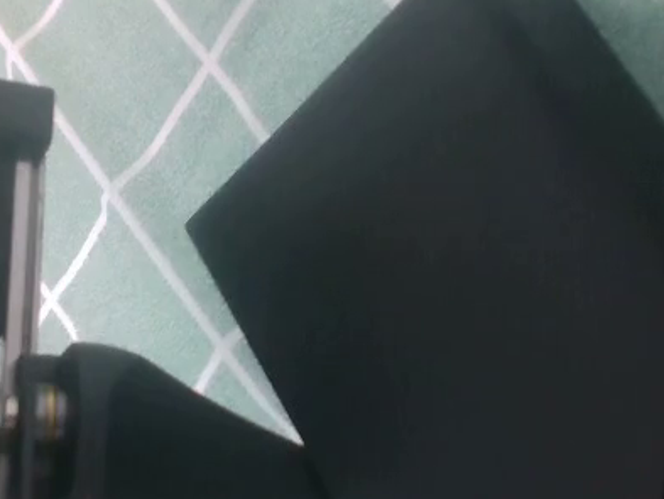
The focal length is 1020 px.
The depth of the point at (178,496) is 0.15 metres.
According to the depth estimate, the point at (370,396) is 0.16 metres from the camera.
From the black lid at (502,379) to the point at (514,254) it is 0.02 metres.
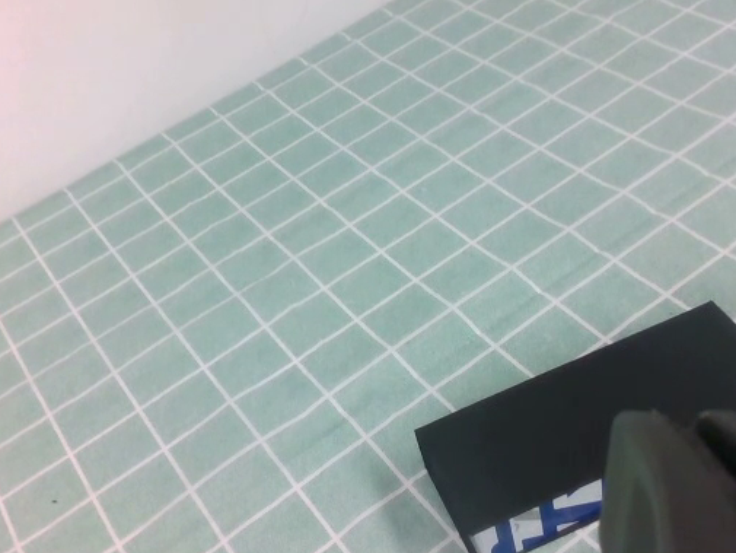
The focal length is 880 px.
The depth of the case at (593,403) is 0.42 metres.
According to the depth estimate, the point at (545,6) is 0.74 metres from the camera.
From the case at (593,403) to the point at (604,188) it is 0.20 metres.
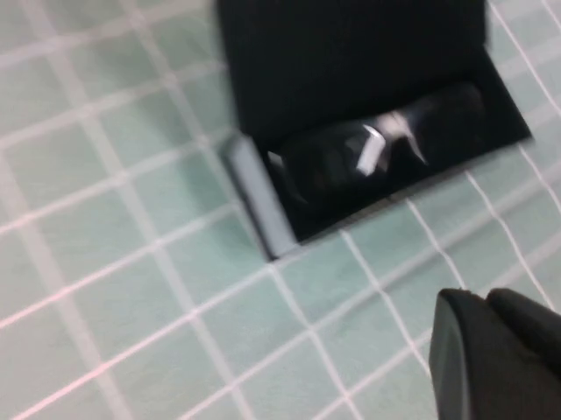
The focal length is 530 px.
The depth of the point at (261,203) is 0.25 metres.
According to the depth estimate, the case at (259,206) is 0.26 metres from the camera.
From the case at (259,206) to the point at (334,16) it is 0.10 metres.
